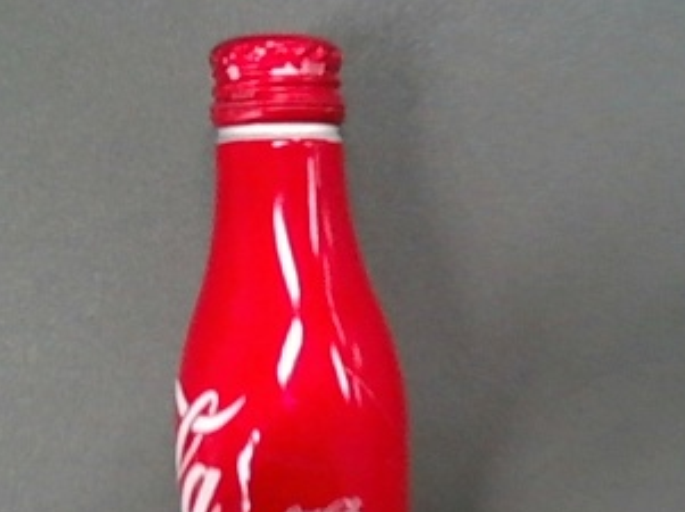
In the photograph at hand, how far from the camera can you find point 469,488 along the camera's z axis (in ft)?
0.72

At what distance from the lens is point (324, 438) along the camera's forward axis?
0.17m

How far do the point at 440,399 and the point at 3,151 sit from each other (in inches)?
4.91

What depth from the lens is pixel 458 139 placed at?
217 mm

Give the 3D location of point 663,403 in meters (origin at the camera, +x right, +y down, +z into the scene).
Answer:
(0.082, 0.038, 0.218)

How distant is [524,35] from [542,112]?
1.9 cm

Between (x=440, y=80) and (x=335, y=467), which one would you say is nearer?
(x=335, y=467)

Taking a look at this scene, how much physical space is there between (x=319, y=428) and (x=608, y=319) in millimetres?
86

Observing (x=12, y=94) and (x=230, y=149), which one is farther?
(x=12, y=94)

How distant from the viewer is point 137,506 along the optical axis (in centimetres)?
22.4

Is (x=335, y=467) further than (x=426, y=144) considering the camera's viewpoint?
No

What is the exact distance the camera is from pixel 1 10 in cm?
21.9

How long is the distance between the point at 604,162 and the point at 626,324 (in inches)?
1.58

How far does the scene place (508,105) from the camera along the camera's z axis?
216 millimetres

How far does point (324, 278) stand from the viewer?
180mm

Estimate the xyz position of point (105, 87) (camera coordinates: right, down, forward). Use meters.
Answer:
(-0.057, -0.040, 0.220)

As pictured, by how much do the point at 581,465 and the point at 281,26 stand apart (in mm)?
132

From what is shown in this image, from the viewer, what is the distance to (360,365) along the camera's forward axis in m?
0.18

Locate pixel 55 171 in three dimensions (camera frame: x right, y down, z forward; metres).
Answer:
(-0.070, -0.020, 0.221)

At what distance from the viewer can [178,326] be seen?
22.2 centimetres
